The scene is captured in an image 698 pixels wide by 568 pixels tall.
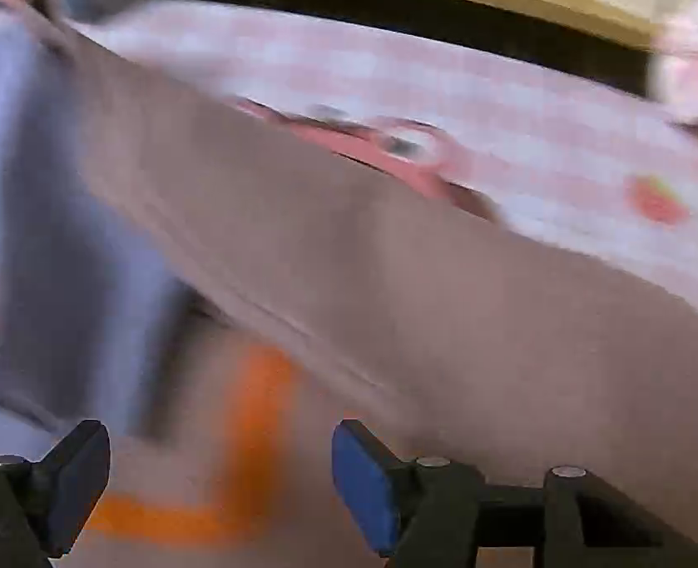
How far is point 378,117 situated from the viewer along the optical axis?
32.5 cm

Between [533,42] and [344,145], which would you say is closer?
[344,145]

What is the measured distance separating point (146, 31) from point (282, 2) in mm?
104

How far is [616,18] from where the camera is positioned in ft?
1.223

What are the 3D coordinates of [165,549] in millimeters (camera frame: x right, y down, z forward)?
(-52, 79, 167)

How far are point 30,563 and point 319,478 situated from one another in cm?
13.4

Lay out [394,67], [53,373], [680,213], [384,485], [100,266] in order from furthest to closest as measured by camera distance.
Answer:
1. [394,67]
2. [680,213]
3. [100,266]
4. [53,373]
5. [384,485]

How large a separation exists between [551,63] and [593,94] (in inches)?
1.79

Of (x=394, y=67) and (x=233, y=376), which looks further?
(x=394, y=67)

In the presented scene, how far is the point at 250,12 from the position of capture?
1.294 ft

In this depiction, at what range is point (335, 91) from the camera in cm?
33.8

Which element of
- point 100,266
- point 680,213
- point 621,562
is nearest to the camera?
point 621,562

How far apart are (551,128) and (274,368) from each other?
225 mm

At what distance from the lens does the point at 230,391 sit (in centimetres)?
20.3

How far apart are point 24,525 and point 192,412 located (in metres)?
0.130

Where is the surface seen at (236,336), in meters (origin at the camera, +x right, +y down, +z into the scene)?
(-0.039, 0.019, 0.217)

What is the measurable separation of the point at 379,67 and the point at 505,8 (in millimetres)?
108

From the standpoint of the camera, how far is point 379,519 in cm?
9.5

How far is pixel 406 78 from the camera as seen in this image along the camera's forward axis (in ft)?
1.159

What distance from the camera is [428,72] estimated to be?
36.1 centimetres

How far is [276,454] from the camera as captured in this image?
191 mm

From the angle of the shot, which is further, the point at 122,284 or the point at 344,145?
the point at 344,145

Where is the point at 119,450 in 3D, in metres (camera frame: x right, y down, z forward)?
(-0.072, 0.054, 0.184)
